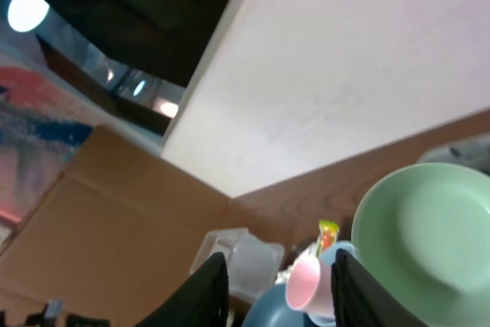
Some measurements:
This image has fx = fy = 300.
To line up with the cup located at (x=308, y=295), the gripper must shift right.
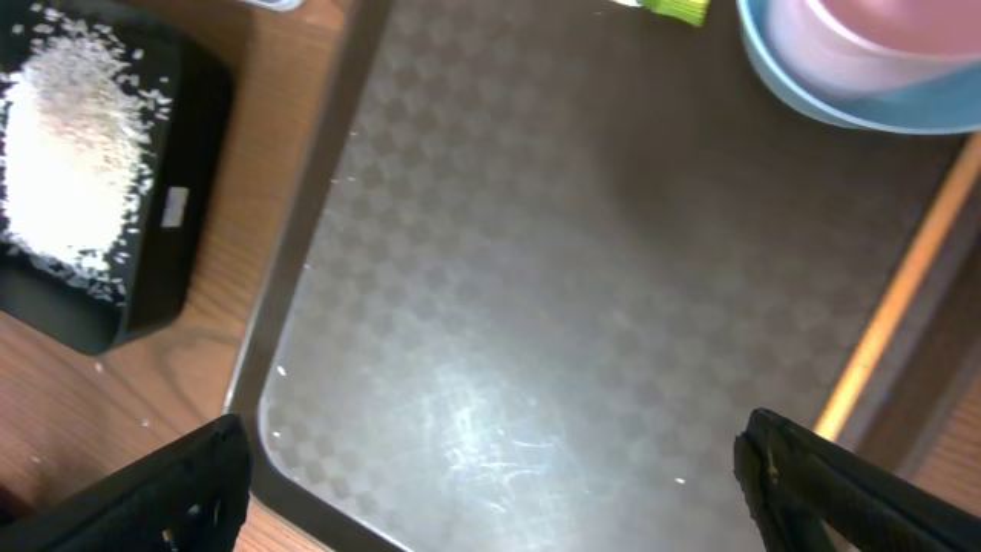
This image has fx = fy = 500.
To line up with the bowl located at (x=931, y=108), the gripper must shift right.
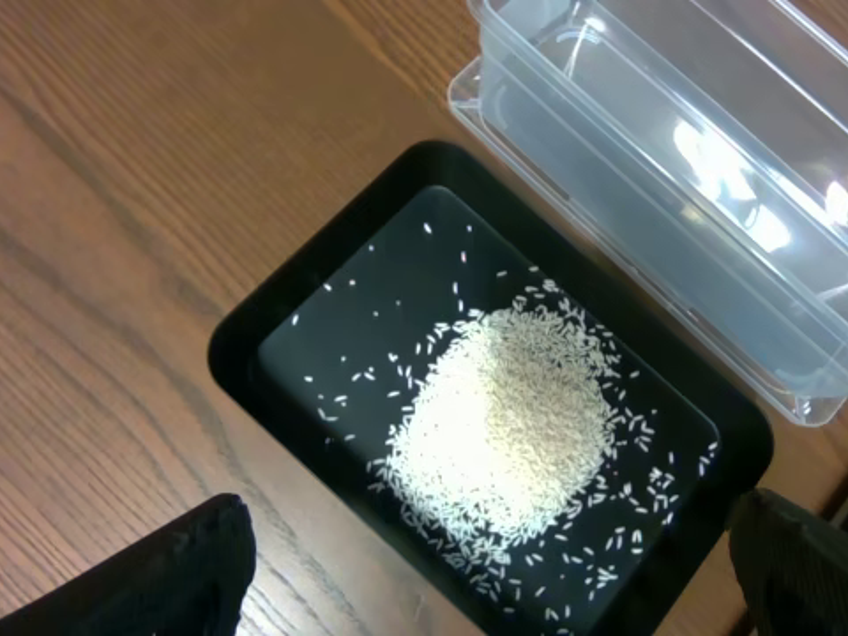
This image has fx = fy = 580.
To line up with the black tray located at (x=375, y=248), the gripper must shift left.
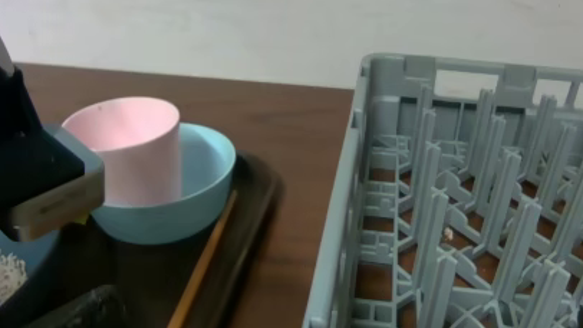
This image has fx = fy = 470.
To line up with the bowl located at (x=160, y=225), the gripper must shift left.
